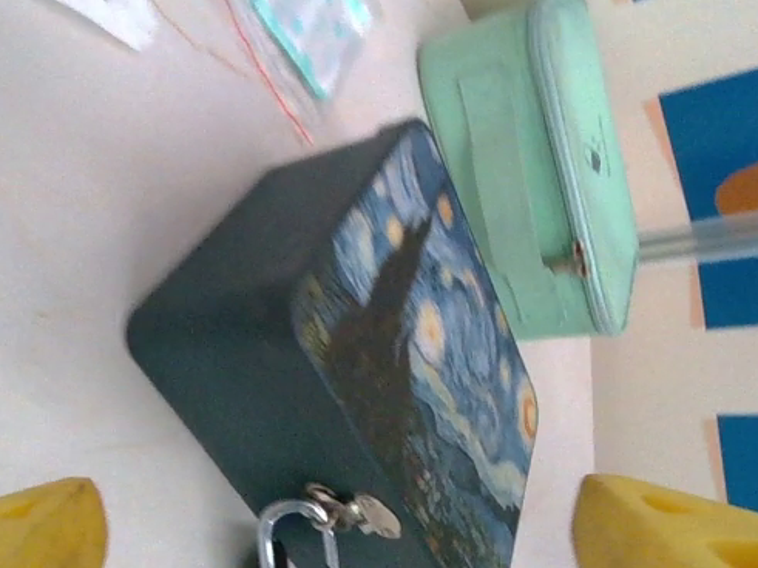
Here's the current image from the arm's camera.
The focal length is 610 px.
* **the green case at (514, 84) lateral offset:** right by 11.9 centimeters
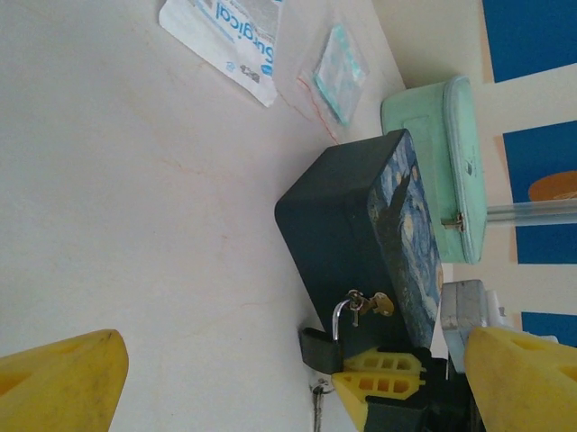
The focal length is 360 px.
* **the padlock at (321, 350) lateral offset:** right by 2.1 centimeters
